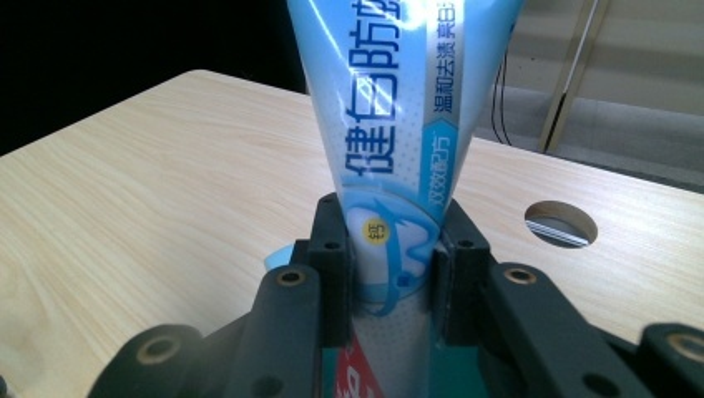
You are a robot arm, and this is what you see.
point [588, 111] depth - 1298 millimetres.
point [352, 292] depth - 84 millimetres.
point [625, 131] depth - 1303 millimetres.
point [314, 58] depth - 79 millimetres.
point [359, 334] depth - 84 millimetres.
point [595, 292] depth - 227 millimetres.
